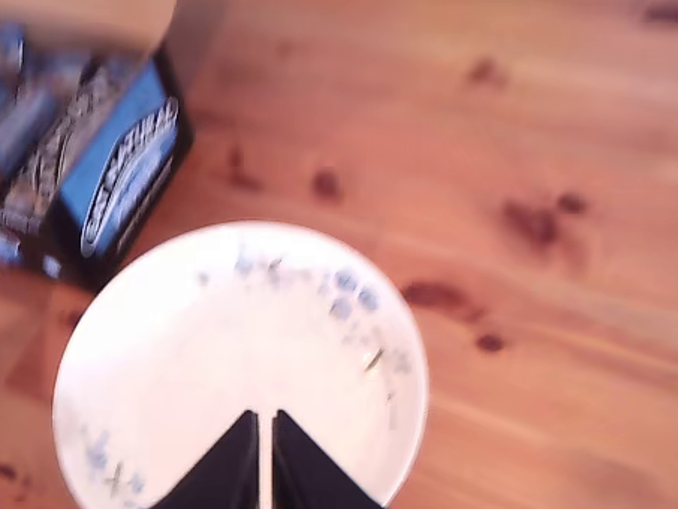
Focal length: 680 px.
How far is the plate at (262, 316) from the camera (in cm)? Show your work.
Physical size ≈ 19.2 cm
Edges: (68, 346), (420, 438)
Apparent size = sqrt((420 - 68)^2 + (438 - 346)^2) = 364 px
Distance = focal length * physical size / apparent size = 680 * 19.2 / 364 = 35.9 cm
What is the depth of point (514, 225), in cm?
41.5
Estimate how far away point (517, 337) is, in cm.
37.8
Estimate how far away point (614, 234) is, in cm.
40.2
